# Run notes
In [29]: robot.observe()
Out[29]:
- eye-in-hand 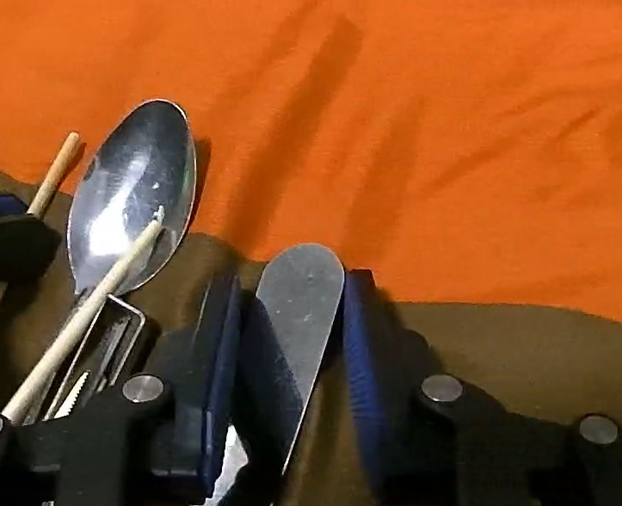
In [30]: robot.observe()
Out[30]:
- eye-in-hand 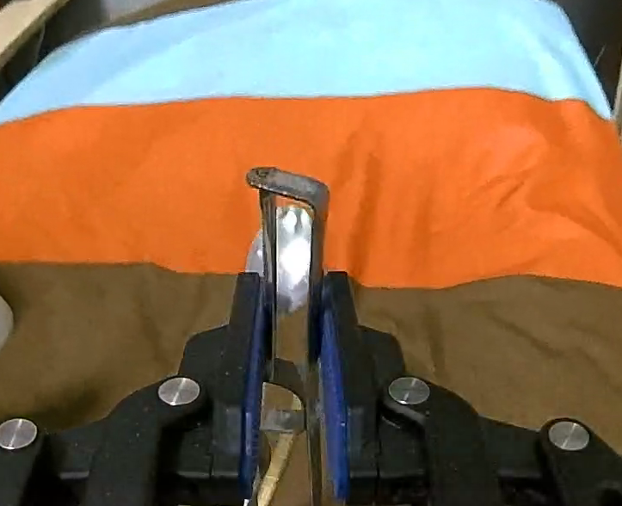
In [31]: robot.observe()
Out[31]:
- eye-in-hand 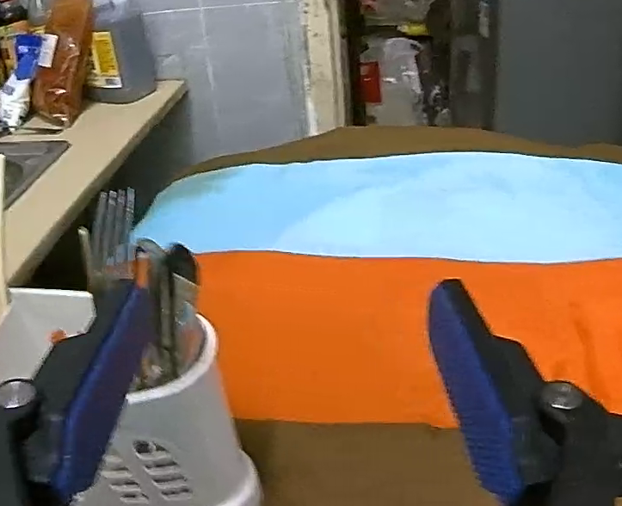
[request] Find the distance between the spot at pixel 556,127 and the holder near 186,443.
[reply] 48.5 inches.
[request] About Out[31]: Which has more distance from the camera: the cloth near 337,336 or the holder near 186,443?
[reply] The cloth.
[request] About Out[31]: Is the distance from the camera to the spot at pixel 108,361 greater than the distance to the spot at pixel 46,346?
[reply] No.
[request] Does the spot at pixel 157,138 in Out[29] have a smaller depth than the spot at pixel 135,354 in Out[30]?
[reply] Yes.
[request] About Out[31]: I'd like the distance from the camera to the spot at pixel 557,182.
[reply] 18.8 inches.
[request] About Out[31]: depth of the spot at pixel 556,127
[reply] 46.7 inches.
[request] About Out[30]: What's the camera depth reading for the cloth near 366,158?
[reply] 12.5 inches.
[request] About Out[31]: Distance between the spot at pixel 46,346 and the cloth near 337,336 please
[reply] 7.6 inches.
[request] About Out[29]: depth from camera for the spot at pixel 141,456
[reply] 2.8 inches.
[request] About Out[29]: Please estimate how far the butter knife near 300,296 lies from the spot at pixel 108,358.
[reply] 1.9 inches.
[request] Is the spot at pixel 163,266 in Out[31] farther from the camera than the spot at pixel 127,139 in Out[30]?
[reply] No.
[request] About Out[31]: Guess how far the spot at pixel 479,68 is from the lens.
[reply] 49.2 inches.
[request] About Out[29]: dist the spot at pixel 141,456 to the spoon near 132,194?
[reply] 3.2 inches.
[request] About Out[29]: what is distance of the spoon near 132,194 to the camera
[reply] 5.3 inches.
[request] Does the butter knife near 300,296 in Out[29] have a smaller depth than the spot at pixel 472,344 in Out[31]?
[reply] No.
